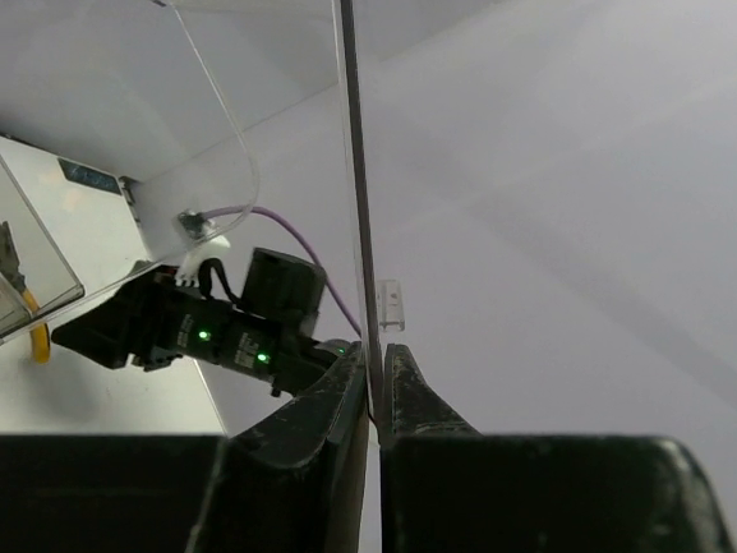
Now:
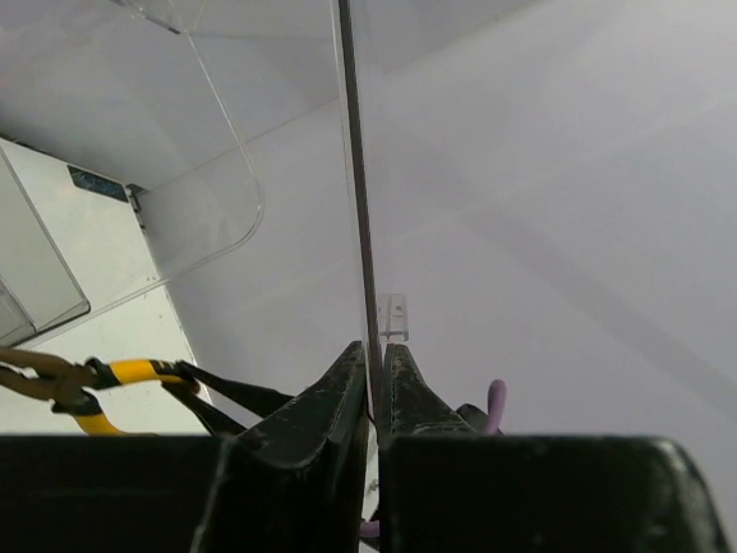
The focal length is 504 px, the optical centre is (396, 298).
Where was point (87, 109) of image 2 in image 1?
[77, 97]
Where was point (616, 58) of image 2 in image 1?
[619, 38]
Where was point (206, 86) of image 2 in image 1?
[199, 72]
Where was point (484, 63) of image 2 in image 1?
[484, 45]
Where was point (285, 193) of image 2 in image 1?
[282, 181]
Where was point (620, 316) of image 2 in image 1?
[623, 302]
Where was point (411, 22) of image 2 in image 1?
[409, 3]
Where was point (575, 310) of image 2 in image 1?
[578, 297]
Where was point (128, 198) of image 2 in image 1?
[121, 191]
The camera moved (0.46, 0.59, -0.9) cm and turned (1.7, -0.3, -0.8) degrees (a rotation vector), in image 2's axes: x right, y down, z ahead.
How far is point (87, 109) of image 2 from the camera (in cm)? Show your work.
Match in image 1: (77, 97)
Lens distortion: small
Without the rotation = (77, 97) rotated by (-1.7, 0.3, 0.8) degrees = (87, 110)
Disparity in y = 110 - 109 = 1 px, too small to triangulate
Estimated depth ≈ 60.5 cm
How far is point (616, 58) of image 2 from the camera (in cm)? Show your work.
Match in image 1: (619, 38)
Lens distortion: small
Without the rotation = (619, 38) rotated by (-1.7, 0.3, 0.8) degrees = (622, 59)
Disparity in x = 622 - 616 = 6 px, too small to triangulate
Estimated depth ≈ 73.9 cm
